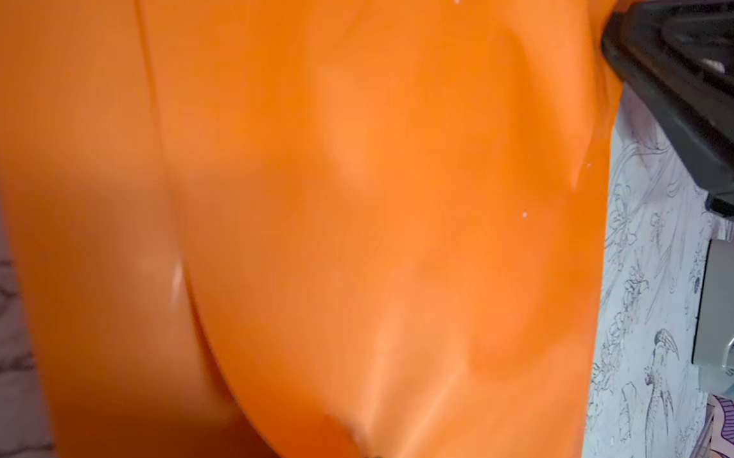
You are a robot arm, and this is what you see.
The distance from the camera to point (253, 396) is 7.5 centimetres.
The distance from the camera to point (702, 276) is 43.2 centimetres.
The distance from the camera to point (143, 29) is 5.5 centimetres.
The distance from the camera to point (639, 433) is 30.3 centimetres.
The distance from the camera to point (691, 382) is 44.9 centimetres.
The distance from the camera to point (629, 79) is 17.3 centimetres.
